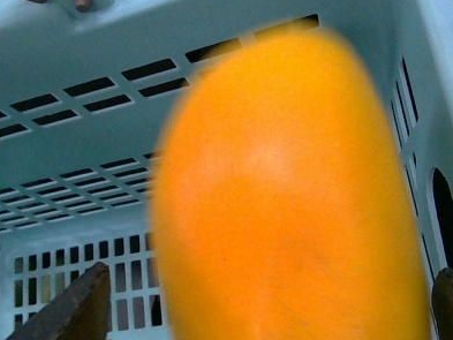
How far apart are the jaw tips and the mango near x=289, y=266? about 1.3 cm
